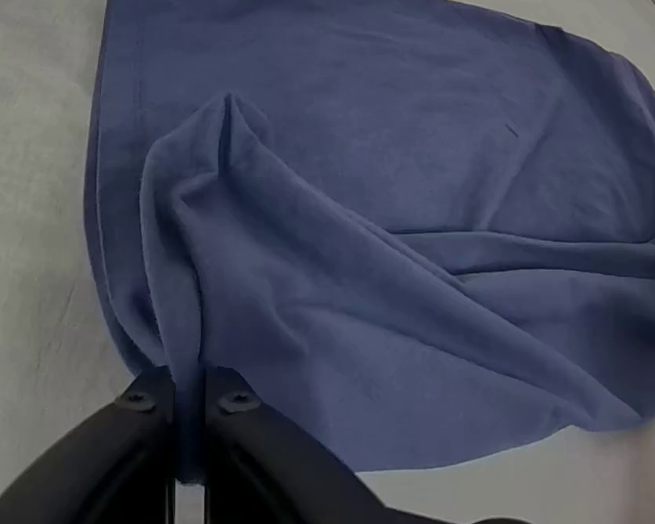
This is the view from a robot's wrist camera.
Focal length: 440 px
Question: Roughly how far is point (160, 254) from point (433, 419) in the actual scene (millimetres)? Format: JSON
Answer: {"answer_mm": 134}

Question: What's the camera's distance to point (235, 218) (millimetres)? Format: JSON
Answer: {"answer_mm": 170}

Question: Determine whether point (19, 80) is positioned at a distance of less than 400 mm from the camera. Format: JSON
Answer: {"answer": true}

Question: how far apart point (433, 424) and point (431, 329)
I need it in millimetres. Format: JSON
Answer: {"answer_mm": 41}

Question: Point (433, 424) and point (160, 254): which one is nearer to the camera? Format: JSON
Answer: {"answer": "point (160, 254)"}

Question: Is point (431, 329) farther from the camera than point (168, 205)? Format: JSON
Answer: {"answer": true}

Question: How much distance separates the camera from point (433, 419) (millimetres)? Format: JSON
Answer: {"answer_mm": 188}

